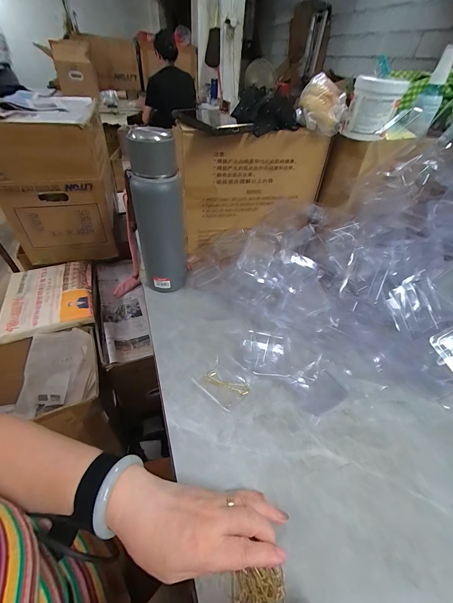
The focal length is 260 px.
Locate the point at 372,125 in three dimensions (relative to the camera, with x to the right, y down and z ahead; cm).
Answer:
(24.4, -29.4, 42.7)

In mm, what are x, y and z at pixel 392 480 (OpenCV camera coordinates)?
(200, 217, 310)

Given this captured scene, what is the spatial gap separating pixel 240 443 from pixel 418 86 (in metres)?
0.703

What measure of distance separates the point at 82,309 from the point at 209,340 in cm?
63.2

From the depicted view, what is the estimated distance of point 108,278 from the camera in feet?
3.678

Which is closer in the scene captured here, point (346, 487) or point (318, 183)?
point (346, 487)

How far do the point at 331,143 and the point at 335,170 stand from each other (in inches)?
1.87

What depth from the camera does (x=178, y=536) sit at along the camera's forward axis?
22.5 cm

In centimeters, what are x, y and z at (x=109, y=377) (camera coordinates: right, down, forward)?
(-37.6, 24.7, 82.6)

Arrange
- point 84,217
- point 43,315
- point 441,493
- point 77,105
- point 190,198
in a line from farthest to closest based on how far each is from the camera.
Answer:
point 77,105, point 84,217, point 43,315, point 190,198, point 441,493

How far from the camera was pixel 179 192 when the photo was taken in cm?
41.1

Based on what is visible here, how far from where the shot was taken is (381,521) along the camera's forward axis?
0.281 m

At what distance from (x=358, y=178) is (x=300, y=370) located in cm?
36.1

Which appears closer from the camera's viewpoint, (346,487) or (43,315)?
(346,487)

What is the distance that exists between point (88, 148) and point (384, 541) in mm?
1087

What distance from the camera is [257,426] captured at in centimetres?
34.6

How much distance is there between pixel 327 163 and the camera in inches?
19.78

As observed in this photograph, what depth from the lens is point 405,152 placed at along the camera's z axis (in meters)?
0.467

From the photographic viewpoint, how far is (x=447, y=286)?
16.54 inches

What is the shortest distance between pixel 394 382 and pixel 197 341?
32.4 cm

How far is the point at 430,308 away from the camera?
0.408m

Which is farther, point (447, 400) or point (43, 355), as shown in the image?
point (43, 355)

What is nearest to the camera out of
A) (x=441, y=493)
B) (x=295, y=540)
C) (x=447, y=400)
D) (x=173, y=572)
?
(x=173, y=572)
